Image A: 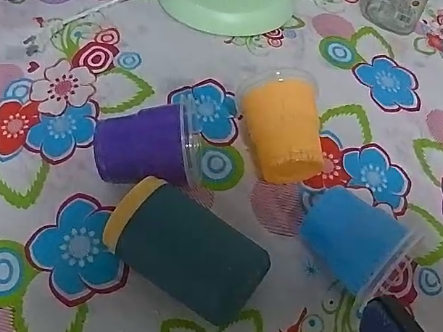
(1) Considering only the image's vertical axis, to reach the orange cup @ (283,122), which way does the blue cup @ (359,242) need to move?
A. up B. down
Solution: A. up
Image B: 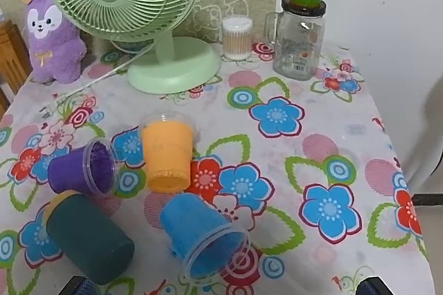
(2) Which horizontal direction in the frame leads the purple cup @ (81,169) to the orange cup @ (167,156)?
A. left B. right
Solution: B. right
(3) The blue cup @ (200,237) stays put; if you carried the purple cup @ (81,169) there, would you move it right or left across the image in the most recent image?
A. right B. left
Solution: A. right
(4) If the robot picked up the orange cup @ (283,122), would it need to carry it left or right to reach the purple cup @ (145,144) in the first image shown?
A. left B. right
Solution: A. left
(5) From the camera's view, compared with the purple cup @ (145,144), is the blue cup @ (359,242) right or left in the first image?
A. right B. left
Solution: A. right
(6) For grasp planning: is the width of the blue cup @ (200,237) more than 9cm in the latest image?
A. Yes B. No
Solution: B. No
